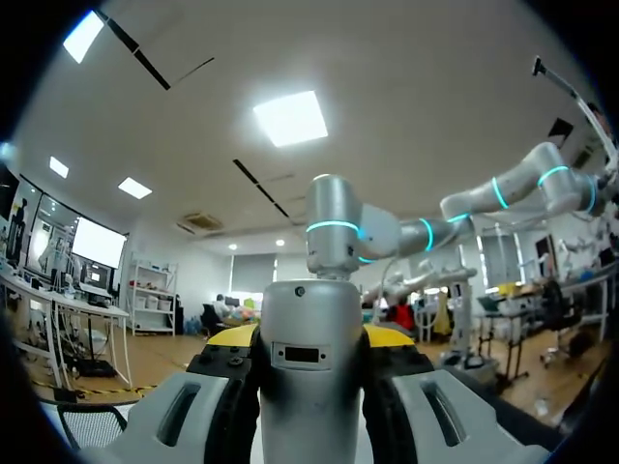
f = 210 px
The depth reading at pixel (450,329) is 3.12 metres.
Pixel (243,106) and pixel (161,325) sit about 4.70 metres from each other.
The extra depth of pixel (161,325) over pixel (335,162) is 1.00 metres.
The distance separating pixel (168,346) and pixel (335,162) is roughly 4.01 metres.
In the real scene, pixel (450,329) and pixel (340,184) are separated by 4.24 metres, point to point.
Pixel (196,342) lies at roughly 3.38 metres from the camera.
